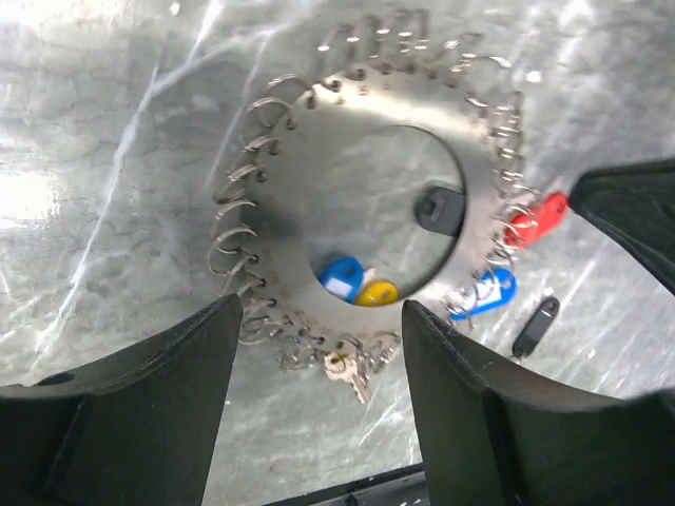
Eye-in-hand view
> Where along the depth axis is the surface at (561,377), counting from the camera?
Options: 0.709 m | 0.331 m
0.331 m
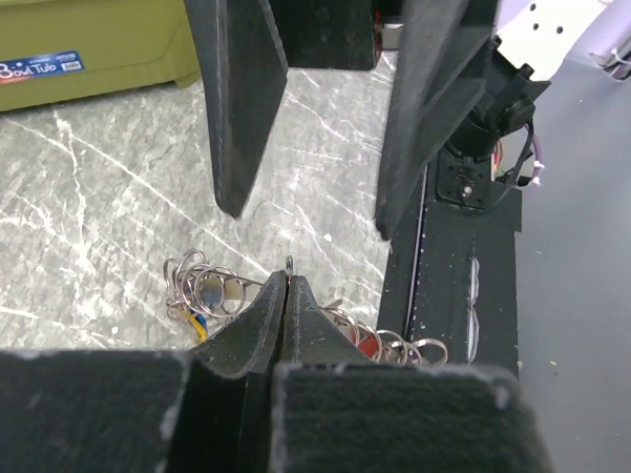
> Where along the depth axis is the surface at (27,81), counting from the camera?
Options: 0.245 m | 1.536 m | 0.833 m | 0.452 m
0.452 m
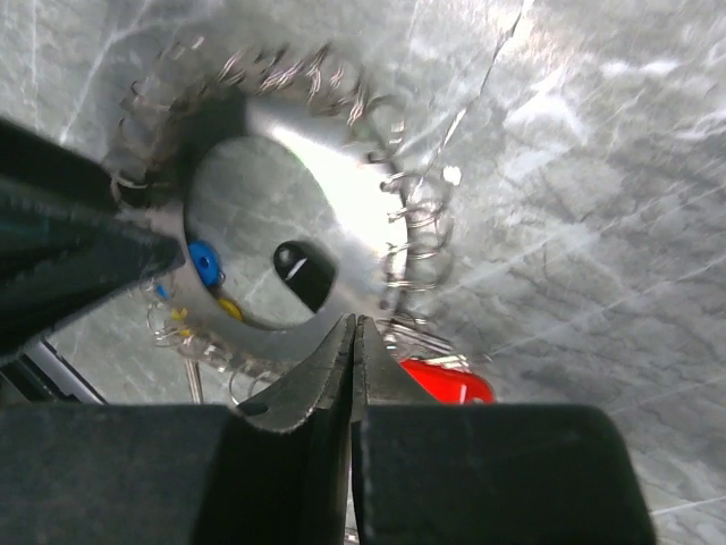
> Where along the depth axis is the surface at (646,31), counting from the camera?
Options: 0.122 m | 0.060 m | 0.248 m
0.122 m
